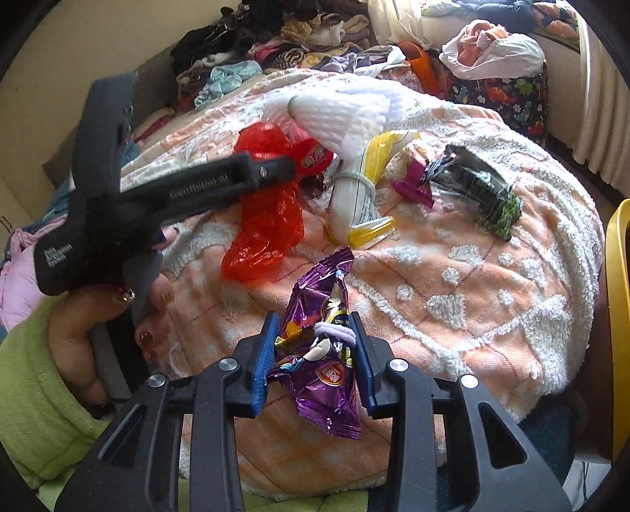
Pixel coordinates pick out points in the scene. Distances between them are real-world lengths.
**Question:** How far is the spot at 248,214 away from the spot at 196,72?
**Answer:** ~60.1 in

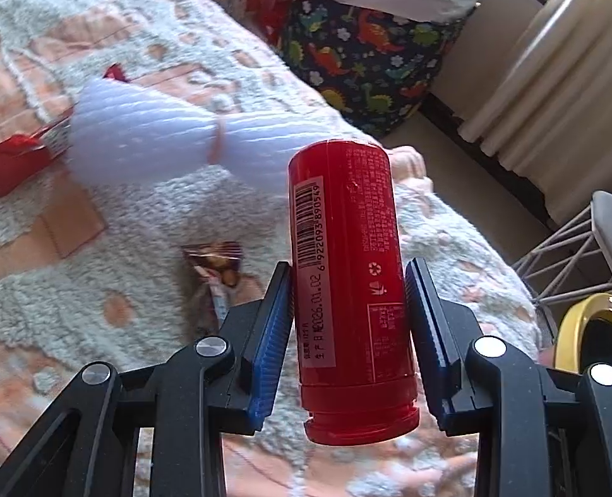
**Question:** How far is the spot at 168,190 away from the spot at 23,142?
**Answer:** ~3.4 in

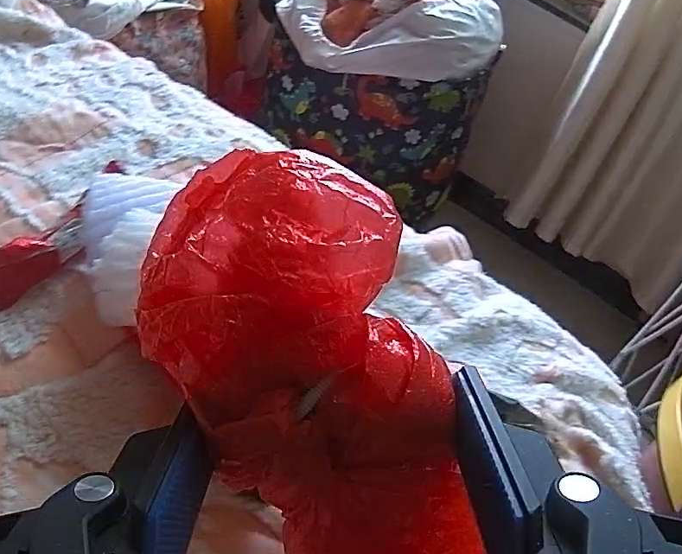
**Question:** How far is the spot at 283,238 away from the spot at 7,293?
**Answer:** ~6.6 in

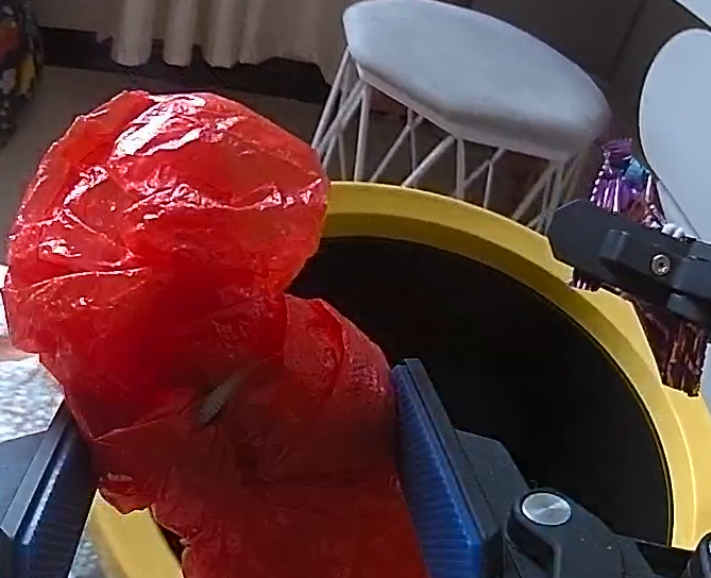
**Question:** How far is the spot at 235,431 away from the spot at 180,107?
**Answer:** ~2.1 in

